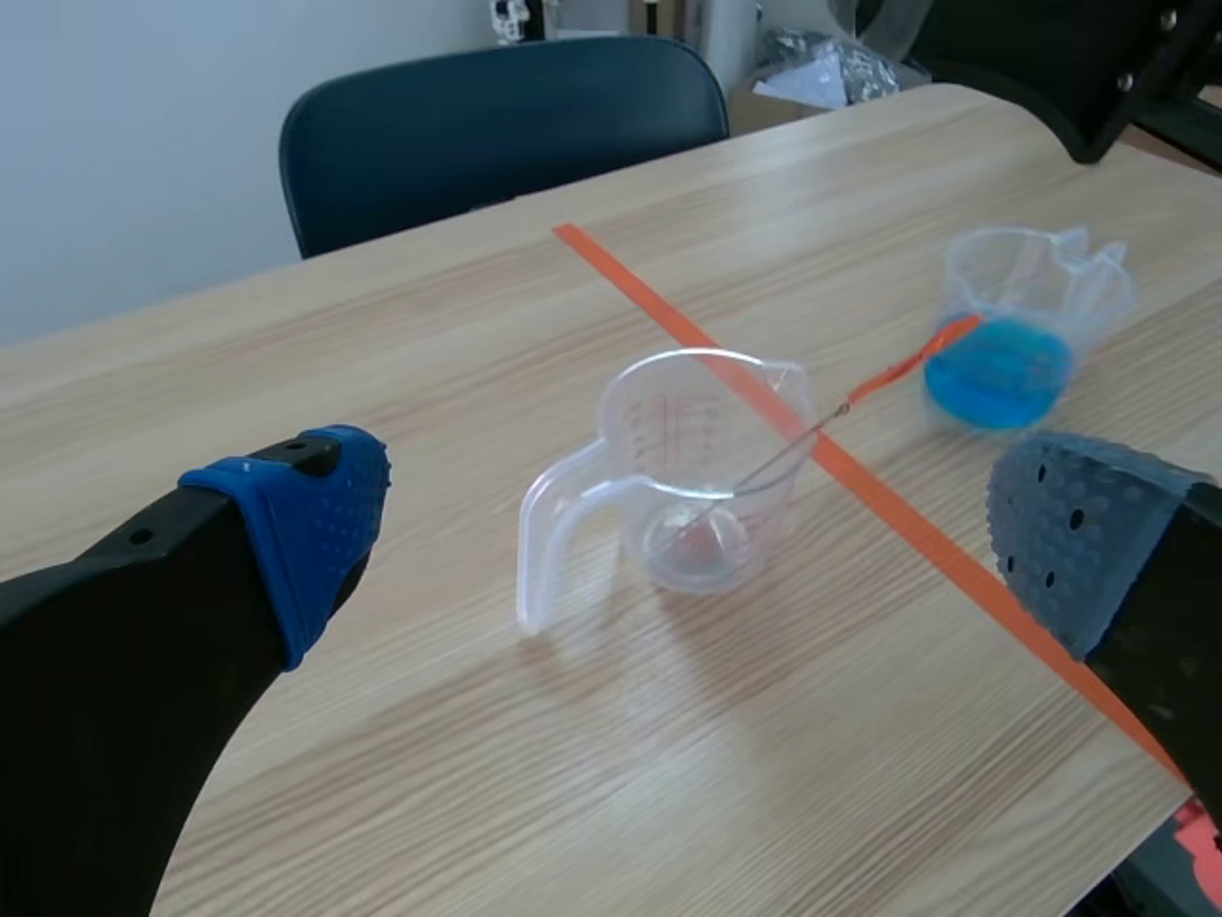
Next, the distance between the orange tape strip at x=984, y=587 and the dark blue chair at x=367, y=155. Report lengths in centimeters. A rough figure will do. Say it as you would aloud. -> Sixty-one centimetres
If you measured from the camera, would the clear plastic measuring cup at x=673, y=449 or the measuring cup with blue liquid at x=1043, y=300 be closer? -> The clear plastic measuring cup
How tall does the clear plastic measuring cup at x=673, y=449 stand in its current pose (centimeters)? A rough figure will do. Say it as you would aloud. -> Nine centimetres
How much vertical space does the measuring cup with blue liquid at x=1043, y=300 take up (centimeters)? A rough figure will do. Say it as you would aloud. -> Eight centimetres
